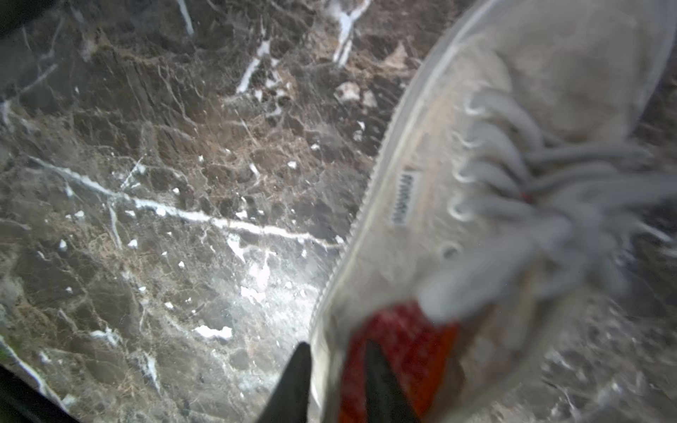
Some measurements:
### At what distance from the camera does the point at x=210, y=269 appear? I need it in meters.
That's 0.182 meters.

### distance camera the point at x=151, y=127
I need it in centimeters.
That's 18.2 centimeters.

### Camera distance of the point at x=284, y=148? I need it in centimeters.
That's 16.7 centimeters.

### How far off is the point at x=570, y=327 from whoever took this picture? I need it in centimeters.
Approximately 14.8 centimeters.

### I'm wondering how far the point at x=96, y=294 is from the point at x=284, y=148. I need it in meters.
That's roughly 0.198 meters.

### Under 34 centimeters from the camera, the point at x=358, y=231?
Yes.

